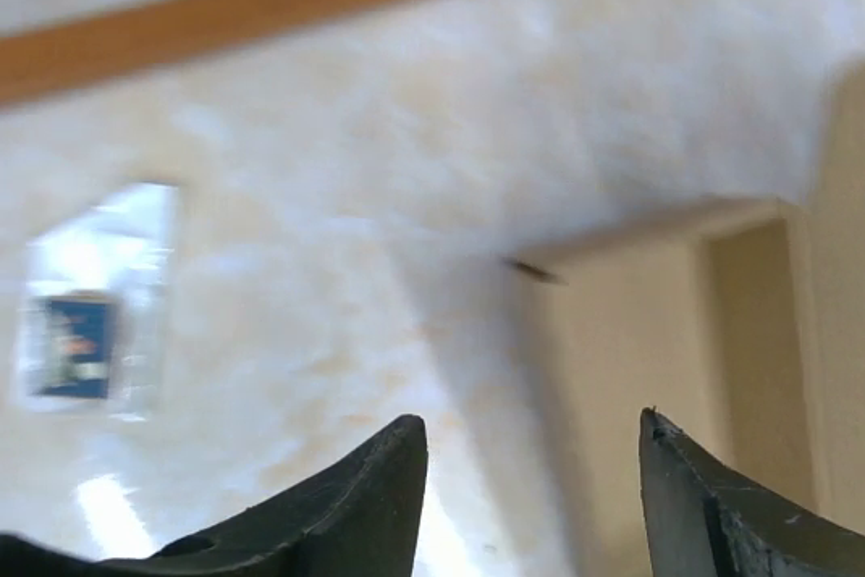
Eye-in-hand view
(1) From this vantage point, how far off is the small plastic packet, in cm? Answer in JSON.
Solution: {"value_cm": 24.5}
(2) Length of the small plastic packet, in cm? Answer in JSON.
Solution: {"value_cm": 8.3}
